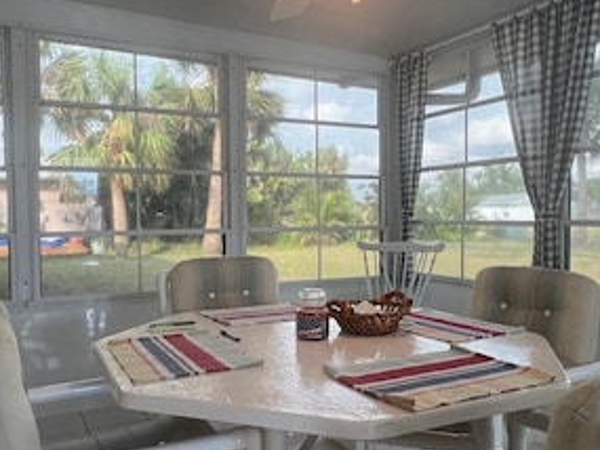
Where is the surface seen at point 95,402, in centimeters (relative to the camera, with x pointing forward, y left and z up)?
(318, 123, -107)

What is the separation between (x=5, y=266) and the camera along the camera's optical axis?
115 inches

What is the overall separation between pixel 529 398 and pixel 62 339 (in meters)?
2.66

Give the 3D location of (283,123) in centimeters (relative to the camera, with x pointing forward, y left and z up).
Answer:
(383, 13, 71)

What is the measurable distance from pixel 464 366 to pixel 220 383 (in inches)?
23.0

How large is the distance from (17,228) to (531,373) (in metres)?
2.68

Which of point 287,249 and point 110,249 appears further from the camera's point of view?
point 287,249

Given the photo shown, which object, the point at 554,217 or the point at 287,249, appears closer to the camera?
the point at 554,217

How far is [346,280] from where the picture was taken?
409 centimetres

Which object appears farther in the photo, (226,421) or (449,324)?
(449,324)

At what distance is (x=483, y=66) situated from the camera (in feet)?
12.1

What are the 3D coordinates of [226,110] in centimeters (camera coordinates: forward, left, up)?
(355, 49, 74)

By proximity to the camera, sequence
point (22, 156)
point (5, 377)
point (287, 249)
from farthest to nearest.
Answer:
point (287, 249) > point (22, 156) > point (5, 377)

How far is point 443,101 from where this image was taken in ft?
13.0

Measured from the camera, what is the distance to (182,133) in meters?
3.44

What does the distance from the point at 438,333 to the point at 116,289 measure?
2152mm

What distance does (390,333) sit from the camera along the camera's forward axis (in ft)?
5.59

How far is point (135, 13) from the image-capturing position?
3.22m

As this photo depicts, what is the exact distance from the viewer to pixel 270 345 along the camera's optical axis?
60.4 inches

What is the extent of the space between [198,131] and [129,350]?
2.27 metres

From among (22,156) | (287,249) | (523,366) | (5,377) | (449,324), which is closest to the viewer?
(5,377)

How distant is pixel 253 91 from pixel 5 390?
2997mm

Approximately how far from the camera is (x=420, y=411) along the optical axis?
1034 mm
